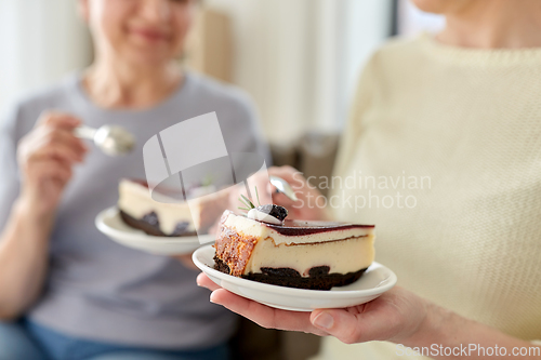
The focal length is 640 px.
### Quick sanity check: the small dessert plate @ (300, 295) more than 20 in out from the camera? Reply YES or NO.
NO.

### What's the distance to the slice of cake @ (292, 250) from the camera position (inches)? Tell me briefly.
The depth of the slice of cake @ (292, 250) is 18.2 in.

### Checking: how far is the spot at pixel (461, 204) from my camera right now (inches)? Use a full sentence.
The estimated depth of the spot at pixel (461, 204) from the camera is 22.5 in.

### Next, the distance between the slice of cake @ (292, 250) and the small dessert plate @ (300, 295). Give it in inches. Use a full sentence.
A straight line from the slice of cake @ (292, 250) to the small dessert plate @ (300, 295) would be 2.6 in long.

